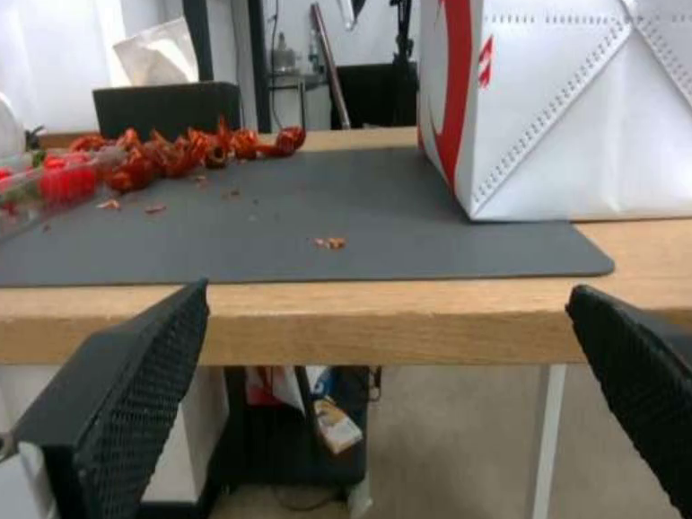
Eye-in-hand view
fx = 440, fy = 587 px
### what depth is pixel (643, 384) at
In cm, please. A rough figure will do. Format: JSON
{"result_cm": 9}

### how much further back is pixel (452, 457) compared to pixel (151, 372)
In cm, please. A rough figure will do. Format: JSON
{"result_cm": 119}

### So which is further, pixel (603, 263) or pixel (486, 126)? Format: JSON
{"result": "pixel (486, 126)"}

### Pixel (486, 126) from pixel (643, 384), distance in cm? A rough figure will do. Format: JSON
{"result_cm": 20}

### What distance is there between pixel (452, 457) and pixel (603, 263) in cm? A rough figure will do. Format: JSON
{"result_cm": 117}

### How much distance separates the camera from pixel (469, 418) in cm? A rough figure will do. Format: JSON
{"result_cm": 141}

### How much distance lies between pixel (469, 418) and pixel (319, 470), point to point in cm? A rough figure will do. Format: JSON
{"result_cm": 54}

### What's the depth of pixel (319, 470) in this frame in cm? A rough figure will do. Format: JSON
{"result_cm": 116}

